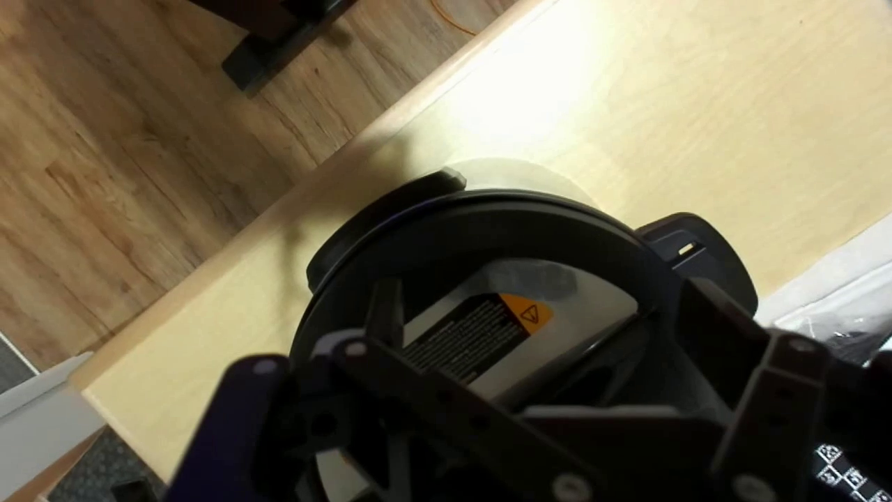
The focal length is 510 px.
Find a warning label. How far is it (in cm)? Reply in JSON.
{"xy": [493, 319], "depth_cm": 25.9}
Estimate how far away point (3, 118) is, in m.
1.333
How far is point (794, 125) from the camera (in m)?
0.485
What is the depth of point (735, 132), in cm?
48.9
